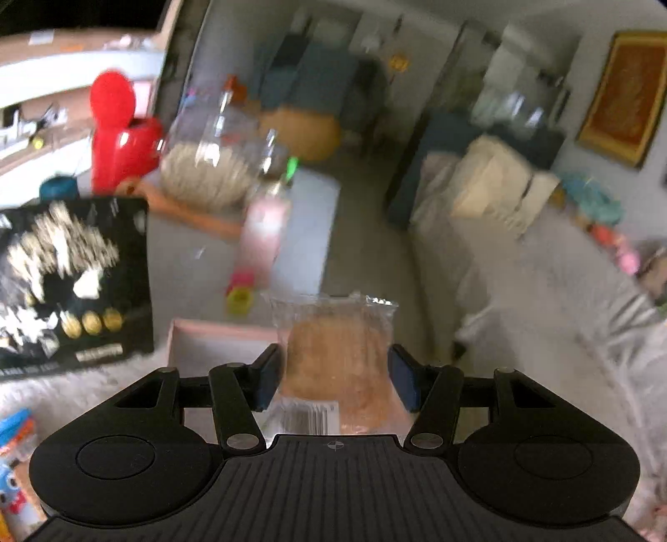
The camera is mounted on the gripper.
Tell me if the pink box located at column 207, row 334 is beyond 6.5 inches from the camera. True or false?
Answer:
true
Q: distance between the spot at column 430, row 126 and the pink bottle located at column 266, row 233? Answer in inches. Round it. Tell me briefly.
Answer:
roughly 66 inches
How much is the distance from the pink box located at column 207, row 334 to the black snack box located at column 71, row 283? Answer in inches. Round it. Tell me briefly.
Answer:
They're about 5 inches apart.
What's the range from the camera to the pink bottle located at column 266, row 233? Answer in inches. Round it. Tell me briefly.
Answer:
It's roughly 21 inches from the lens.
When you look at this photo, can you tell me which of the two, the spot at column 159, row 377 or the black snack box located at column 71, row 283, is positioned farther away from the camera that took it? Tell me briefly.
Answer:
The black snack box located at column 71, row 283 sits farther back.
In three-dimensional space, how far apart are the spot at column 437, row 325 and the spot at column 532, row 43? Answer in inches. Round it. Tell me briefly.
Answer:
Around 133 inches.
Determine whether the spot at column 550, row 104 is positioned at a distance of less than 200 inches from the camera. True or false?
Answer:
true
